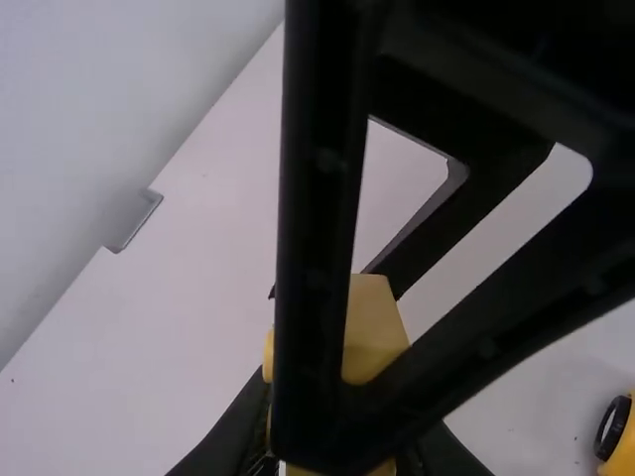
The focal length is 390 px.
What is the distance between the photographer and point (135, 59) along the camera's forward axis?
342 mm

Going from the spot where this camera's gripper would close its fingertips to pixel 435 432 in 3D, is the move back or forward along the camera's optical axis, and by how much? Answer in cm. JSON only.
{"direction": "back", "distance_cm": 3.6}

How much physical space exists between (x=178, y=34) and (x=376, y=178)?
0.815ft

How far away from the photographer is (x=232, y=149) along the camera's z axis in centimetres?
35.0

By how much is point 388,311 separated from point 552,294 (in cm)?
3.4

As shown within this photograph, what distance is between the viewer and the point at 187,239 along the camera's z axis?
314 millimetres

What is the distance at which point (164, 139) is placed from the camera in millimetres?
387

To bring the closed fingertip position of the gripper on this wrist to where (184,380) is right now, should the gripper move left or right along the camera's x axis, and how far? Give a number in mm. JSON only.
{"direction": "left", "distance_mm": 93}

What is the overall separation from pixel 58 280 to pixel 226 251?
184 mm

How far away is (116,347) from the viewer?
285 mm

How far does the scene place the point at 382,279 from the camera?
0.09m

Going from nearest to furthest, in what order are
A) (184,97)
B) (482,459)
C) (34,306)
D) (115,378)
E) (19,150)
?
(482,459)
(115,378)
(19,150)
(34,306)
(184,97)

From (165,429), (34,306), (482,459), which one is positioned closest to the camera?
(482,459)

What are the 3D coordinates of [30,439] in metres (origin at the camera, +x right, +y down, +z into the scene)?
(-0.209, 0.140, 0.272)

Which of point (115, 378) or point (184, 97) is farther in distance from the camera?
point (184, 97)

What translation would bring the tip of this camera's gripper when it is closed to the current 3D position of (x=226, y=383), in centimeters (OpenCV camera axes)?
(-6.2, 5.3, 14.4)

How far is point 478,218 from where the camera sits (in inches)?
3.67

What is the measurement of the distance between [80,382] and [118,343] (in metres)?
0.04

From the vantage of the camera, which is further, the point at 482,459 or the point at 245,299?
the point at 245,299

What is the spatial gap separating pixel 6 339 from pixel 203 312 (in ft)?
0.68

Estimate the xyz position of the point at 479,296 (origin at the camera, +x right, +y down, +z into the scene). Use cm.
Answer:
(2.2, 0.8, 5.4)

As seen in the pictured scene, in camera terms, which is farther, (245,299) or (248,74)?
(248,74)

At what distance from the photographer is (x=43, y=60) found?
0.960 feet

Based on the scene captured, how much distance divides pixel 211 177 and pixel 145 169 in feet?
0.29

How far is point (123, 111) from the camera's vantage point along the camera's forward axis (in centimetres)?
34.9

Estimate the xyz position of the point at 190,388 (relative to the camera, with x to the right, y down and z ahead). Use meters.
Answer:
(-0.087, 0.094, 0.246)

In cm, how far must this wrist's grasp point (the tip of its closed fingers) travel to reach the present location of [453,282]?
14.4
